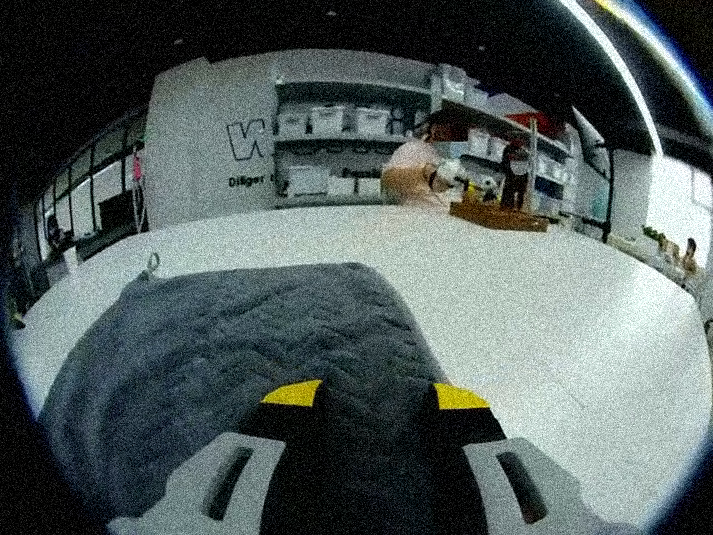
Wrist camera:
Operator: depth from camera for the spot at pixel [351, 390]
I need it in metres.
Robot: 0.12 m.
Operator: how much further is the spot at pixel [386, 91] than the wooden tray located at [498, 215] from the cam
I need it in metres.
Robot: 1.16 m.
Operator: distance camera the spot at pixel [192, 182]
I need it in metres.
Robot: 1.89 m.
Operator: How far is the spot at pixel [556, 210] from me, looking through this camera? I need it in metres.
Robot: 2.85 m.
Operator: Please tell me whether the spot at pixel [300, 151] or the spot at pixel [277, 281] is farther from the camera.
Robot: The spot at pixel [300, 151].
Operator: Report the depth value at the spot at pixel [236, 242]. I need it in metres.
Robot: 0.45 m.
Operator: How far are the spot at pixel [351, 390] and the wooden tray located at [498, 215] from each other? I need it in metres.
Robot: 0.69 m.
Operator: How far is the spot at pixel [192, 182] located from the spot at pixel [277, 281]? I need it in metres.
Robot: 2.70 m.
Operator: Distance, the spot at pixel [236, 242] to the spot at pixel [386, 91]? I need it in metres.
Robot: 2.25 m.
